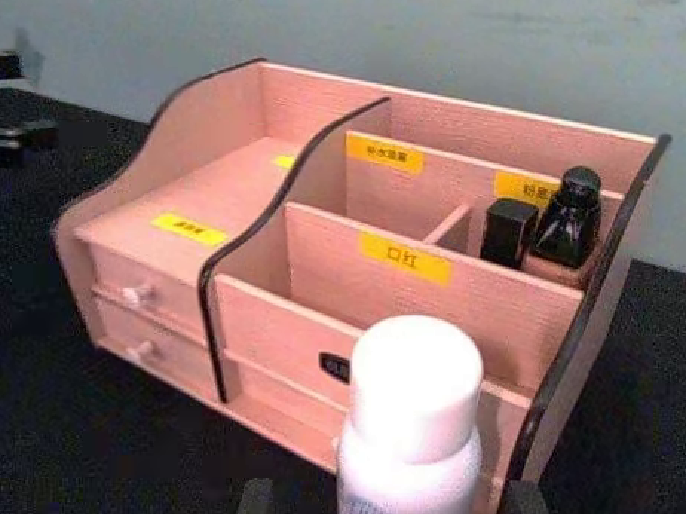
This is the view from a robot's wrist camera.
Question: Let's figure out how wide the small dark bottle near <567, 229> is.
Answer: 2.2 centimetres

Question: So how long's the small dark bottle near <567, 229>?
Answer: 4.2 centimetres

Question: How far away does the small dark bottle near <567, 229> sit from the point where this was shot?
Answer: 25.5 centimetres

